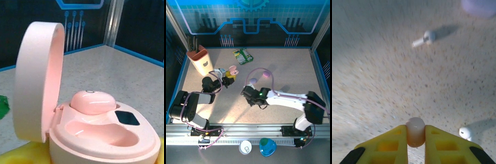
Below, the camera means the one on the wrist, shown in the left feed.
Q: Quick one: depth of the pink pebble-shaped plastic charging case seen at (x=110, y=147)?
A: 6.2 cm
Q: If I drew a straight line from the pink pebble-shaped plastic charging case seen at (x=110, y=147) to pixel (x=32, y=89), how long would it be?
A: 2.8 cm
Q: Depth estimate for pixel (x=6, y=46), please.
A: 57.2 cm
Q: Estimate the true distance between pixel (x=159, y=15) and pixel (x=56, y=117).
A: 78.6 cm
Q: What distance is there between pixel (x=6, y=46) and pixel (x=157, y=150)?
A: 56.5 cm
Q: what is distance of pixel (x=79, y=76) to the camera
A: 57.7 cm
Q: Give the depth of pixel (x=32, y=89) relative to the camera.
A: 6.3 cm
